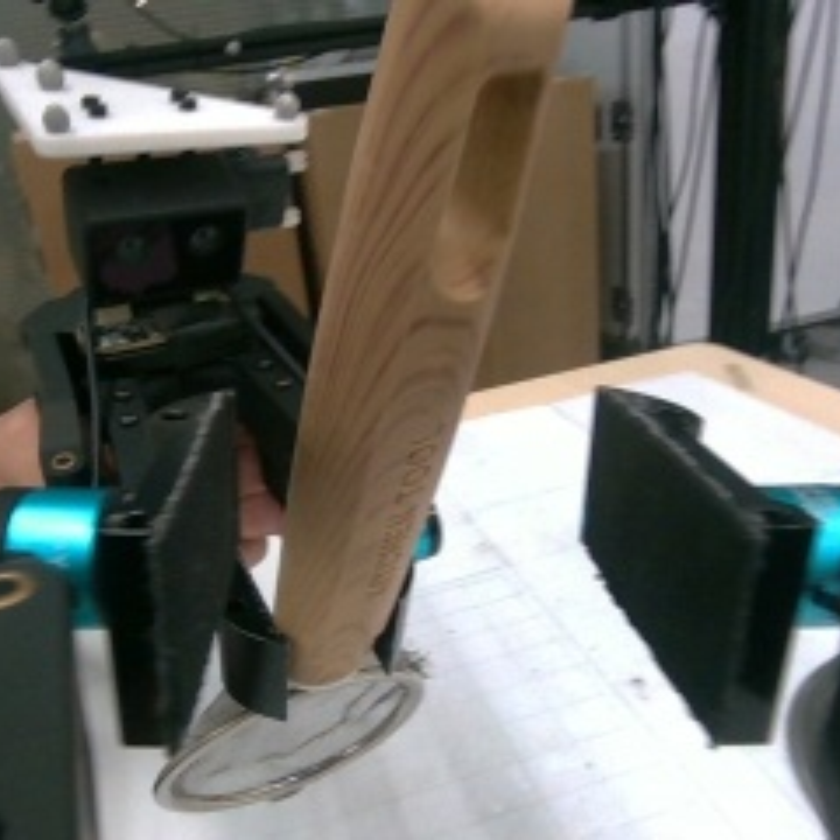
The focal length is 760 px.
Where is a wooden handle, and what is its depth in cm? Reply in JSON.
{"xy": [467, 57], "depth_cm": 6.8}
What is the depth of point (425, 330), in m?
0.083
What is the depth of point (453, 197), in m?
0.077
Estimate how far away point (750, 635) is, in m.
0.070
